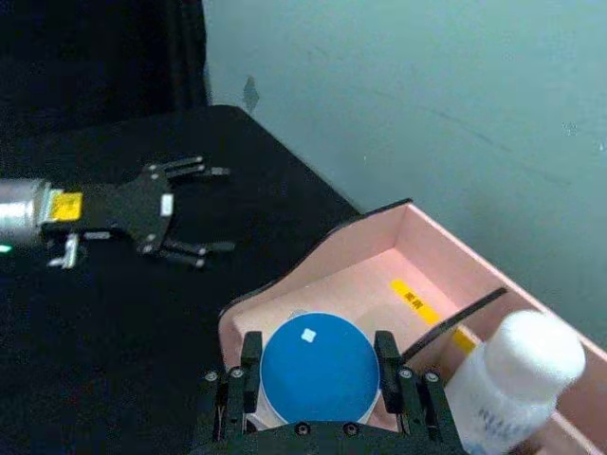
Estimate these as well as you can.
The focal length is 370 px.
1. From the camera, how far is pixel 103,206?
0.302m
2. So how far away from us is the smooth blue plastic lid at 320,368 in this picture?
0.150m
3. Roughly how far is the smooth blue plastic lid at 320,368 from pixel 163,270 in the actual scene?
0.329m
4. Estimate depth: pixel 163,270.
0.433m
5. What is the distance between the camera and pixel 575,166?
0.293m
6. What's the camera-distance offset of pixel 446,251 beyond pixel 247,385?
0.175m
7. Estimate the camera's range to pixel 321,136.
0.581m
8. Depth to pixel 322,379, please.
0.148m
